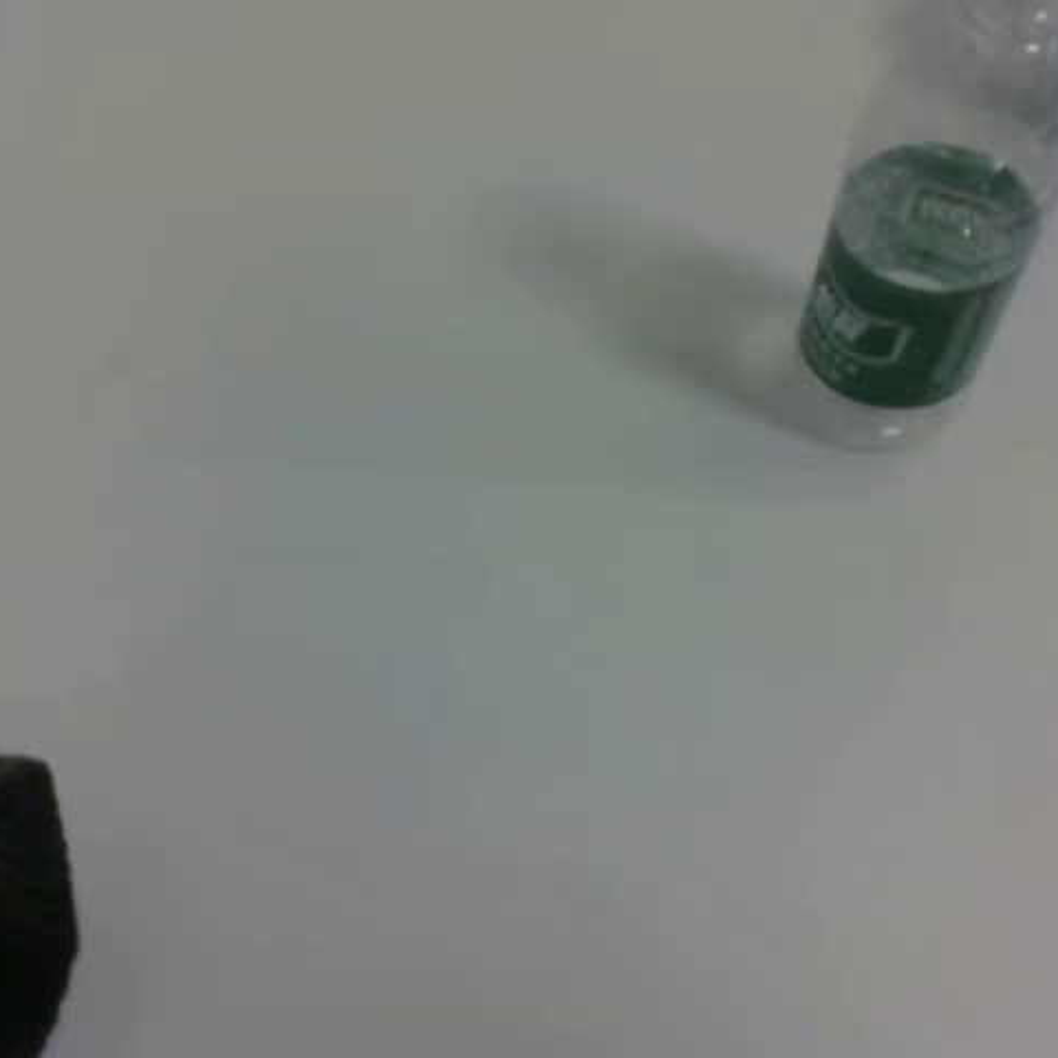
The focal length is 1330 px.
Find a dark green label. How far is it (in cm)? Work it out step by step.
Location: (931, 236)
Edges: (824, 248), (1006, 304)
Span in the image = √((1006 − 824)² + (304 − 248)²) = 190 px
Physical span ≈ 5.0 cm
Distance = focal length × physical span / span in the image = 1330 × 5.0 / 190 = 35.0 cm
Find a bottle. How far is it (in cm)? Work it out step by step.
Location: (966, 142)
Edges: (848, 170), (1029, 250)
Span in the image = √((1029 − 848)² + (250 − 170)²) = 198 px
Physical span ≈ 5.1 cm
Distance = focal length × physical span / span in the image = 1330 × 5.1 / 198 = 34.3 cm
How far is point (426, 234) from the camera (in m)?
0.47
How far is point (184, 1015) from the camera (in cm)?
30.7
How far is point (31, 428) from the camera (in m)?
0.41
